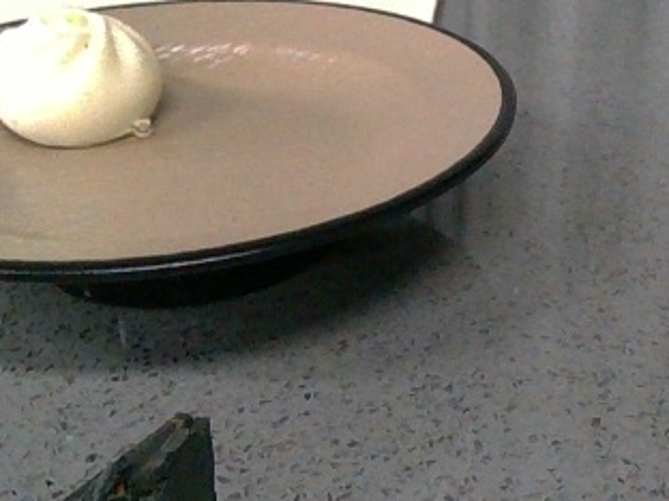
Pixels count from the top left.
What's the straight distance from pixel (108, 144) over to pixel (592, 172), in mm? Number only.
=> 182
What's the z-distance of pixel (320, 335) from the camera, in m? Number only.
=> 0.249
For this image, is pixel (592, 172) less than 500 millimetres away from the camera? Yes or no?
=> yes
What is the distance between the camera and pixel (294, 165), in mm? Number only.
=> 296
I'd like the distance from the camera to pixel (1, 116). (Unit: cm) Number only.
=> 30.8
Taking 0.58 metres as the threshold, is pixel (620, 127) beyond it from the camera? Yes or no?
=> no
